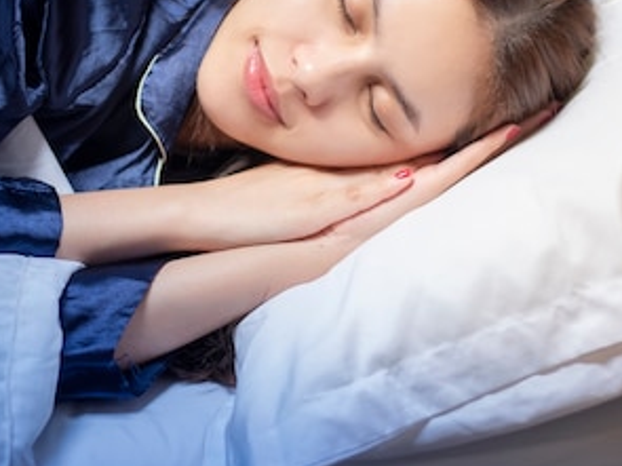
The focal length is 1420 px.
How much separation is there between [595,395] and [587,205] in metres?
0.15

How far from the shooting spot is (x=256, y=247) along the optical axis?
51.1 inches

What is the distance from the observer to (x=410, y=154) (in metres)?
1.36

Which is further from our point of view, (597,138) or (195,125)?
(195,125)

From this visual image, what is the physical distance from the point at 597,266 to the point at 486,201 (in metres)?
0.12

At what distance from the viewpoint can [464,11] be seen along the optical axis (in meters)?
1.32

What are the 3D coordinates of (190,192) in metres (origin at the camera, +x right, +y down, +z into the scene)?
(-0.11, -0.04, 1.35)

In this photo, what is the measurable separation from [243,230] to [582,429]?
36cm

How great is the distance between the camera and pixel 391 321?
114 centimetres

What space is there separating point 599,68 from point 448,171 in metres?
0.18

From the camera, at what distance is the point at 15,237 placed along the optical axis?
4.17 feet

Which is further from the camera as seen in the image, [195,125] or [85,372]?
[195,125]

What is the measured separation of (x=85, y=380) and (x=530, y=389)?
0.39 meters

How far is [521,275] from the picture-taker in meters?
1.12

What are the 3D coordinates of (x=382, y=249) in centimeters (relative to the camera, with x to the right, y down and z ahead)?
(6, 1, 120)

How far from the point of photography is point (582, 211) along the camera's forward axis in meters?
1.13

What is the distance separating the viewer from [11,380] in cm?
114

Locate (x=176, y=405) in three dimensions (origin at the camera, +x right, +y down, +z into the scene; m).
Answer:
(-0.12, 0.16, 1.27)

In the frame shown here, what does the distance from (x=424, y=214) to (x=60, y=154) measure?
42 centimetres

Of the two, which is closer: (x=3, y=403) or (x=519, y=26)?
(x=3, y=403)

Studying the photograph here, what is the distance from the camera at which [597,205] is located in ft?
3.72
